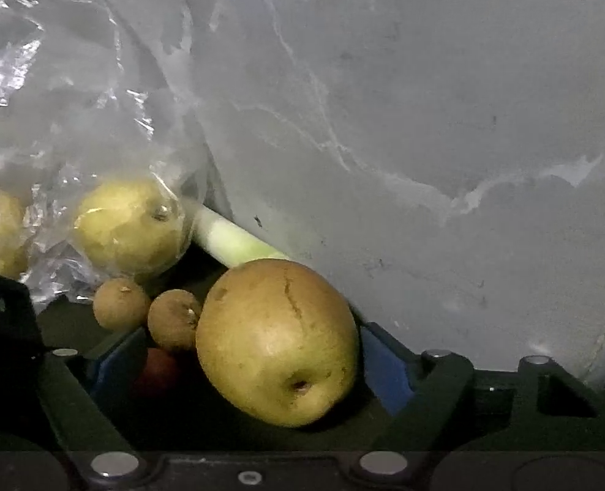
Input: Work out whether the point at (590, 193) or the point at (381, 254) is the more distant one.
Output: The point at (381, 254) is farther.
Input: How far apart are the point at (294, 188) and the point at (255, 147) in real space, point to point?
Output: About 2.7 centimetres apart.
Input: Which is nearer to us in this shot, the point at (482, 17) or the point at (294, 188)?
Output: I'd say the point at (482, 17).
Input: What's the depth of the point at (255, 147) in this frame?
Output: Estimated at 18.7 centimetres.
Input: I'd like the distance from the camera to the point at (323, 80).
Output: Roughly 13.1 centimetres from the viewpoint.
